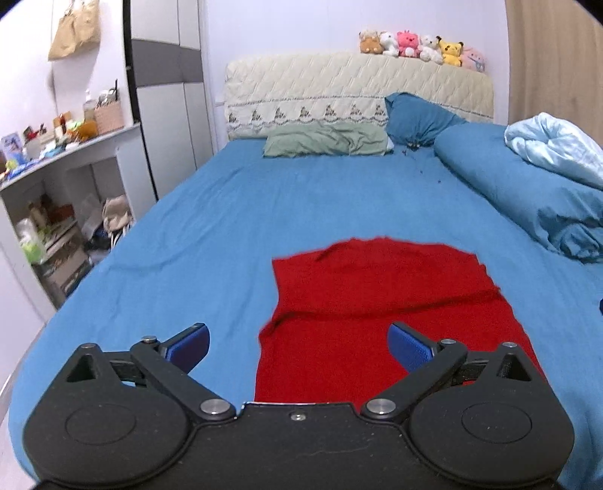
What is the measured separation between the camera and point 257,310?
46.7 centimetres

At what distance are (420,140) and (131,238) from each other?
4.737ft

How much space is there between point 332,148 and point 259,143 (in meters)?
0.479

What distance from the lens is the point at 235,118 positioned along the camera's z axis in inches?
62.50

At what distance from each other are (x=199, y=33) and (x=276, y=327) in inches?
81.89

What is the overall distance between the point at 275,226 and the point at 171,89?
113.8 centimetres

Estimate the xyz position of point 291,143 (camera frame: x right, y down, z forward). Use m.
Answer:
(-0.036, -0.573, 1.259)

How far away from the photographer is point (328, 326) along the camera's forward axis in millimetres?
426

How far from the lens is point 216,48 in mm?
1492

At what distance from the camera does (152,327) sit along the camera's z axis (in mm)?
430

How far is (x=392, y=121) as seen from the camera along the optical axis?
140.5 cm

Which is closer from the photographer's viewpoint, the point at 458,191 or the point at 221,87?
the point at 458,191

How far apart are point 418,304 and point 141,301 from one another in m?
0.507

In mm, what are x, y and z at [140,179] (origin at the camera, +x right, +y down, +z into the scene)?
(-645, -339, 971)

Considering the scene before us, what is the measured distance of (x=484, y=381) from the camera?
0.062 meters

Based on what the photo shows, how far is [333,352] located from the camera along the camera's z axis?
0.381m

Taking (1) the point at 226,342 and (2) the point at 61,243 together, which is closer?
(1) the point at 226,342

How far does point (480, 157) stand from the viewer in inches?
30.27

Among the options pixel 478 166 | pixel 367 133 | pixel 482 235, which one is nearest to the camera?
pixel 482 235

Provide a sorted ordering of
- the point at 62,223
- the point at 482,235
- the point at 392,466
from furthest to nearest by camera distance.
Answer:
the point at 62,223, the point at 482,235, the point at 392,466

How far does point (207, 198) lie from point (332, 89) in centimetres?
111.7

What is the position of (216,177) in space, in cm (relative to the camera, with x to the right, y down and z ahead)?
(-32.2, -33.2, 102.9)

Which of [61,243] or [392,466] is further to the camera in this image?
[61,243]
